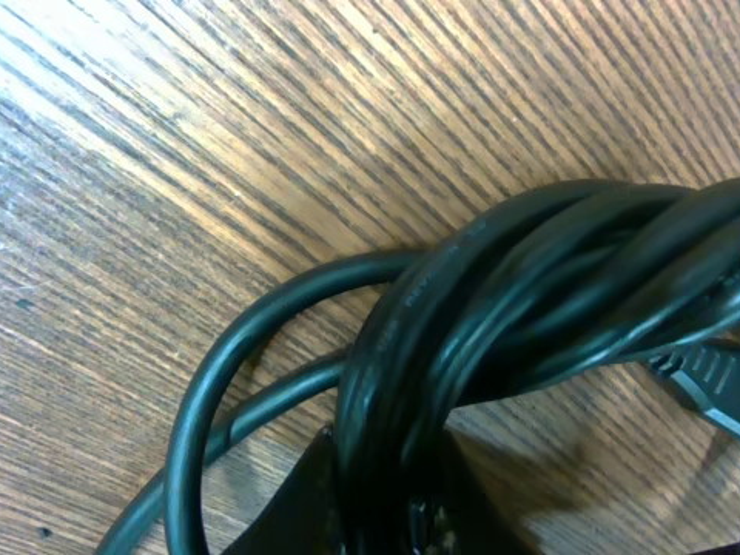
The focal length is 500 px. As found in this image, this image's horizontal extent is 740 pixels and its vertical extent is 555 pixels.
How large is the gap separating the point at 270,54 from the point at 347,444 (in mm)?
58

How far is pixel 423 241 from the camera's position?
0.287ft

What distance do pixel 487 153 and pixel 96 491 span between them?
9.3 centimetres

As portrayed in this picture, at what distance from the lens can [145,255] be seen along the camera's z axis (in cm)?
7.9

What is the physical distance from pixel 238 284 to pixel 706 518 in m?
0.144

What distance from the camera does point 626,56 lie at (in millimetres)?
82

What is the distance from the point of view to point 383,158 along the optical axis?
8.1 centimetres

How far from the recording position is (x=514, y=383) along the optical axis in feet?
0.247

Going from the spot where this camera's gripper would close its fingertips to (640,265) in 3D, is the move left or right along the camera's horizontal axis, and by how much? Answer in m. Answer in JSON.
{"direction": "right", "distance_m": 0.035}

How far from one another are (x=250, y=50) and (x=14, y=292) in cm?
5.1

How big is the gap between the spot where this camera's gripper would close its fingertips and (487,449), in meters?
0.027

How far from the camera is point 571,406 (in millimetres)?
109

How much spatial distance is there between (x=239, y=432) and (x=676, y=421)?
0.102 m

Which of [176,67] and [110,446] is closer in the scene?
[176,67]

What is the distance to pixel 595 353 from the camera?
7.0cm

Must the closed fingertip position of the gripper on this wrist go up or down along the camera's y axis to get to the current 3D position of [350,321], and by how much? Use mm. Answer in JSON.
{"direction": "up", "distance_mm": 26}

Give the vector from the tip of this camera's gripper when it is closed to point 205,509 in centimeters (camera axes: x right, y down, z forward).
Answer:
(-3.5, 1.2, 0.5)

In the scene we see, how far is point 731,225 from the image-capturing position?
0.218 feet

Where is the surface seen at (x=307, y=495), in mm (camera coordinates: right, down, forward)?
(-8, 29, 67)

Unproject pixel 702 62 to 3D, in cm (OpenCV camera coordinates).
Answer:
(5.9, -3.8, 8.5)

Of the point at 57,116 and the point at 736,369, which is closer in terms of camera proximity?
the point at 57,116

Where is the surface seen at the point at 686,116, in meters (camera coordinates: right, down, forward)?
(0.058, -0.029, 0.089)

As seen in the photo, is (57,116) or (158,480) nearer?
(57,116)

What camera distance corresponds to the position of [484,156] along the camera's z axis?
3.30 inches

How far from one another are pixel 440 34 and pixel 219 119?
3.5cm
